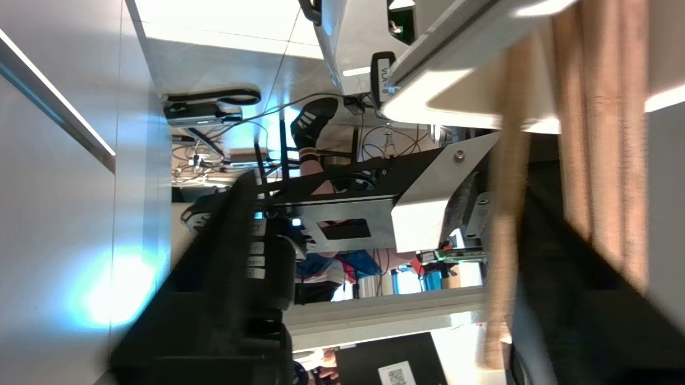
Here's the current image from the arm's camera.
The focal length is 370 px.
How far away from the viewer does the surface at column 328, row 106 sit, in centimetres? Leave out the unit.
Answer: 144.4
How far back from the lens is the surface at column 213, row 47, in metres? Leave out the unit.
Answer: 1.006
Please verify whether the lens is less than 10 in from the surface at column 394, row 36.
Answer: no
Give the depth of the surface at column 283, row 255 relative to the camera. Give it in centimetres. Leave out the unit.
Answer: 37.8
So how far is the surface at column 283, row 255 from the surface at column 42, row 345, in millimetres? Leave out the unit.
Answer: 251
